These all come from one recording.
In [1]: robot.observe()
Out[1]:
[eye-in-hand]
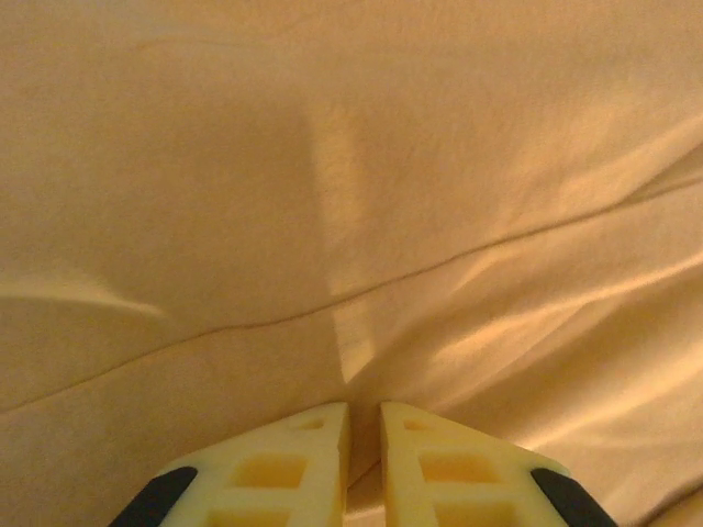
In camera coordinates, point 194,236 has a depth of 0.079 meters.
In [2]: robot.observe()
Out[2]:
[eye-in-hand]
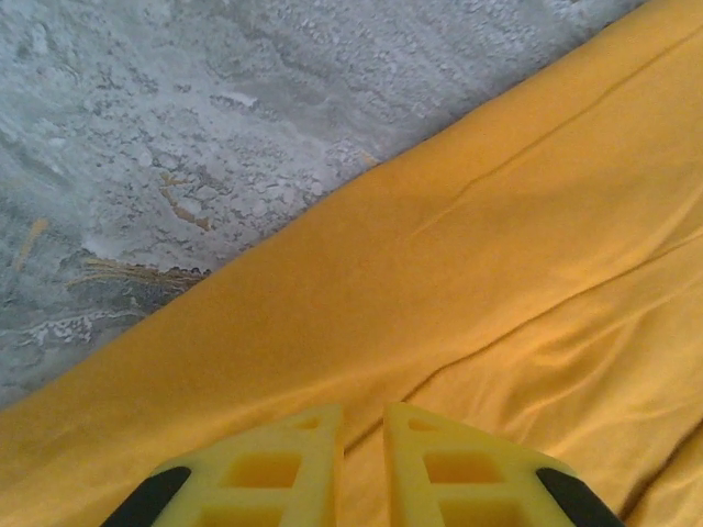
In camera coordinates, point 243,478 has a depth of 0.066 meters.
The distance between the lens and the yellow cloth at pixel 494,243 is 0.132 meters.
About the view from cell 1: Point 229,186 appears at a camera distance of 0.079 meters.
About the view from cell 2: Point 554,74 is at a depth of 0.133 meters.
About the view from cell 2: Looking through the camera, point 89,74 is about 0.094 meters away.
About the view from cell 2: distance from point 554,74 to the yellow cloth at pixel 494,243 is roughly 0.056 meters
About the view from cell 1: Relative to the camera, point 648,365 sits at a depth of 0.104 meters.
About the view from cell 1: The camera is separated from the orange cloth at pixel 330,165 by 0.082 meters.
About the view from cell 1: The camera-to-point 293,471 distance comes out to 0.067 meters.
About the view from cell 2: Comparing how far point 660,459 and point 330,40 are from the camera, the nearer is point 330,40.
